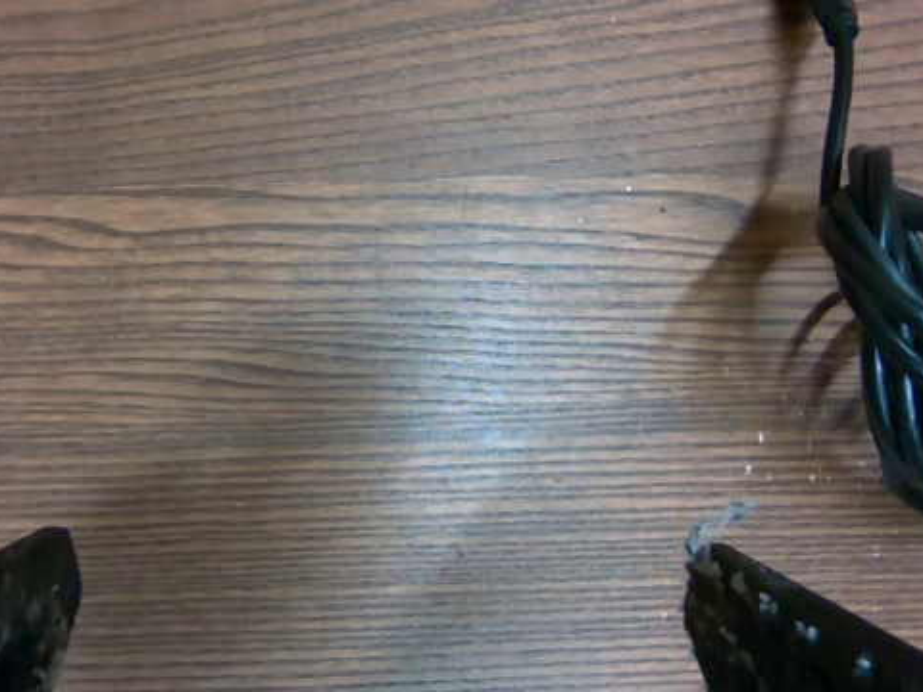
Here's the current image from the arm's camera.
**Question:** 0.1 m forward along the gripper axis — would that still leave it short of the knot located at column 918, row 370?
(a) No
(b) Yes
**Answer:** (a) No

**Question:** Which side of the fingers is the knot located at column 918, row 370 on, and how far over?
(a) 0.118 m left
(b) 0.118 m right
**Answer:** (b) 0.118 m right

